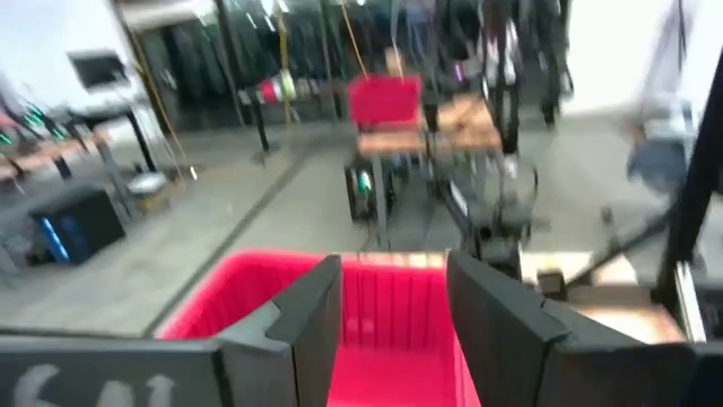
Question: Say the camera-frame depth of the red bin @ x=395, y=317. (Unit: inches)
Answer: around 27.5 in

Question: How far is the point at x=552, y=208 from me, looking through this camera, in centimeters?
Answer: around 274.6 cm

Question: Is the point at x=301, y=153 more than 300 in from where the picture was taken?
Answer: no

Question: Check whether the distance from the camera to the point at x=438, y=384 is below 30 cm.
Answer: no

